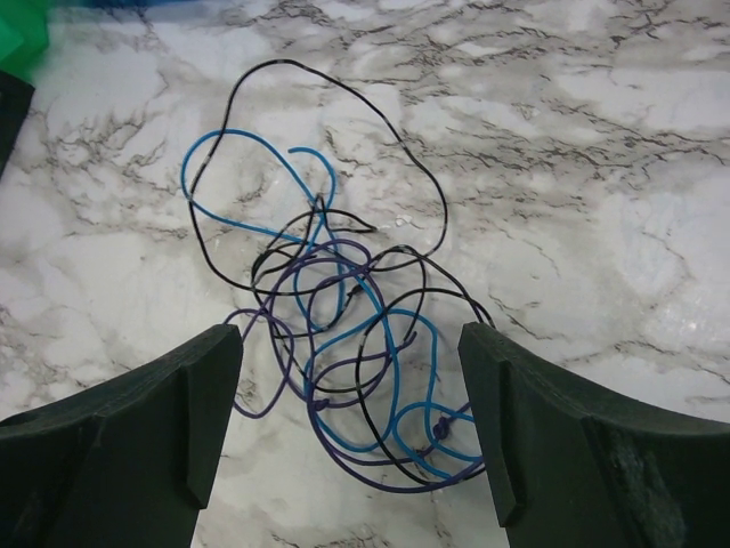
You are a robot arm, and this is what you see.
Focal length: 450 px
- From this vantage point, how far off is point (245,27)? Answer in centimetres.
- 25.0 centimetres
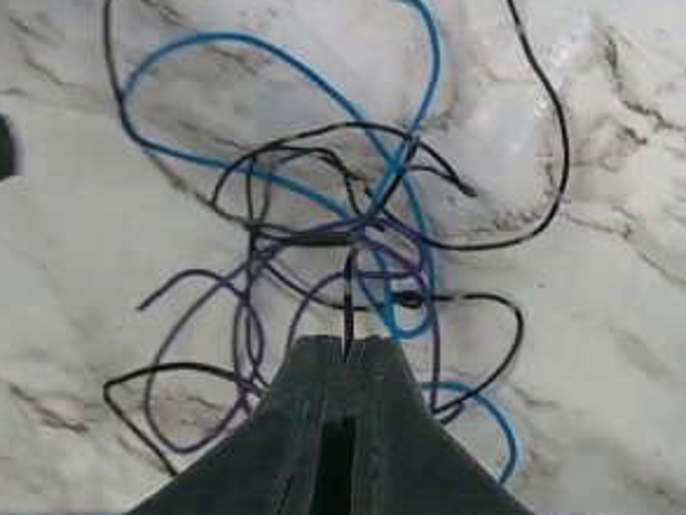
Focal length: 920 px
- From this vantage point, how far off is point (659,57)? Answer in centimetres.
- 22.4 centimetres
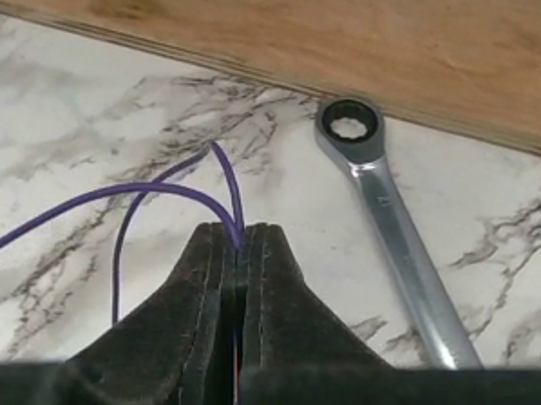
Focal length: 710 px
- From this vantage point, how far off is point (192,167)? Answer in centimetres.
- 32.4 centimetres
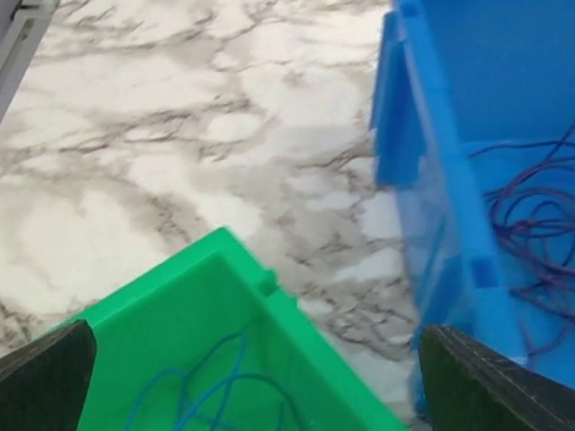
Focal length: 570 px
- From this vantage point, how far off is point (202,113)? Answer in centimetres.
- 38.0 centimetres
